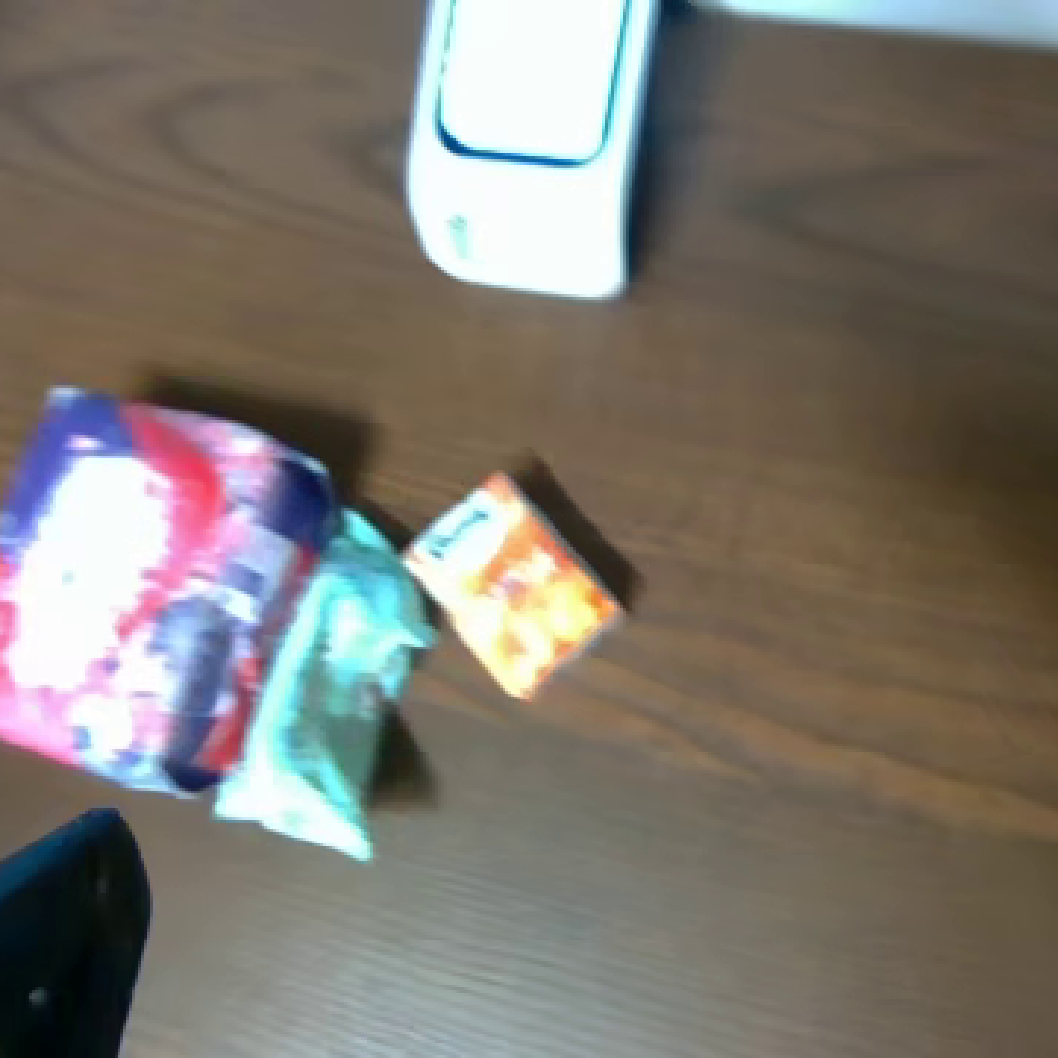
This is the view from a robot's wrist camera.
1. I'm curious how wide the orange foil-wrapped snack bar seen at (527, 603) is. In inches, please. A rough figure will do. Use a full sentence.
The span of the orange foil-wrapped snack bar seen at (527, 603) from edge to edge is 2 inches.
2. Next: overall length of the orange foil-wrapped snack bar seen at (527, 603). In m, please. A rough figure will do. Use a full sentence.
The longest measurement of the orange foil-wrapped snack bar seen at (527, 603) is around 0.07 metres.
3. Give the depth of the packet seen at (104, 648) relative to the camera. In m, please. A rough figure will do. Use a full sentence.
In camera coordinates, the packet seen at (104, 648) has a depth of 0.34 metres.
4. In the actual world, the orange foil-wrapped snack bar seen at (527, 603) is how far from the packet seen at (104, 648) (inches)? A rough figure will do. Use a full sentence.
The actual distance between the orange foil-wrapped snack bar seen at (527, 603) and the packet seen at (104, 648) is close to 6 inches.
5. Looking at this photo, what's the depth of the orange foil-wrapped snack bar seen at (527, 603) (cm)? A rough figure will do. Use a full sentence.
The range from the camera to the orange foil-wrapped snack bar seen at (527, 603) is 36 centimetres.
